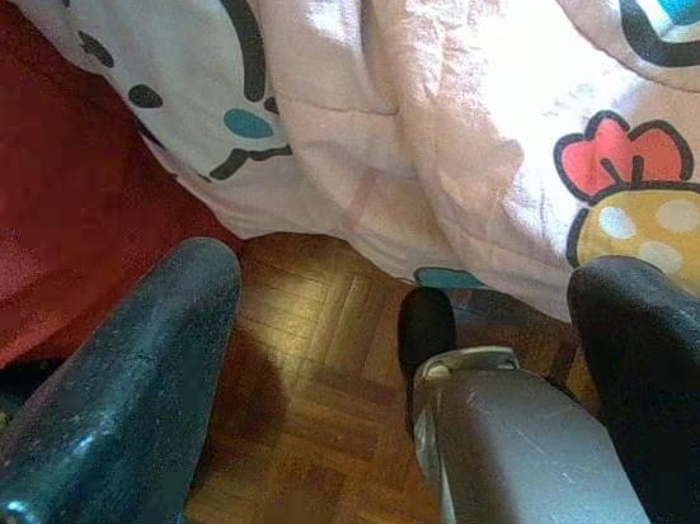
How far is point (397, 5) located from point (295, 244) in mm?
475

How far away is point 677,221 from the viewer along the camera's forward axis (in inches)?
7.46

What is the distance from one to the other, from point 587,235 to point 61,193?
328 mm

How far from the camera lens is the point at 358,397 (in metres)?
0.65

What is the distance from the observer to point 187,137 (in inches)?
11.79

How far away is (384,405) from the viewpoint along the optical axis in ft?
2.13

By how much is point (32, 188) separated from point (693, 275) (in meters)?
0.36

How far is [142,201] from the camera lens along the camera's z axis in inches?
16.47

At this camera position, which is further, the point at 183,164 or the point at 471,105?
the point at 183,164

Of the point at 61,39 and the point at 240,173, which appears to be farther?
the point at 240,173

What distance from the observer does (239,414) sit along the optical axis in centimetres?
66.0

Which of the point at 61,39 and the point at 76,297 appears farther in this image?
the point at 76,297

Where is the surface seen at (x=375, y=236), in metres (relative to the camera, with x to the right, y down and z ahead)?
(0.015, -0.016, 0.317)

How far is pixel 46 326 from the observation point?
405mm

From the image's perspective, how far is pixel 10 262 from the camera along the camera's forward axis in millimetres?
336

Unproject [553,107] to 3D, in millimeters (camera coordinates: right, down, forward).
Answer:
(80, -61, 197)

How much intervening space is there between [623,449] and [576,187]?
140 mm
